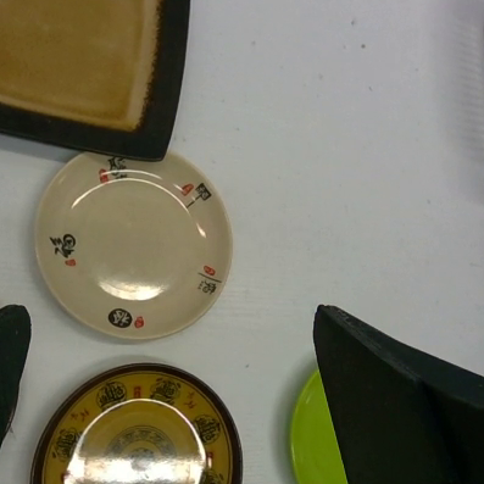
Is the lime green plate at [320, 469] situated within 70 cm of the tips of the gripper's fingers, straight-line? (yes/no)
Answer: yes
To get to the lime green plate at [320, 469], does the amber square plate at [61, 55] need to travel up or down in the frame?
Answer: down
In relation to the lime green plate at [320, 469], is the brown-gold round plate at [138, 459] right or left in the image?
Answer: left
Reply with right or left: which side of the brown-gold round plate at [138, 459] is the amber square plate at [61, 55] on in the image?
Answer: left
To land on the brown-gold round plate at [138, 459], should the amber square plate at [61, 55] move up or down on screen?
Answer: down
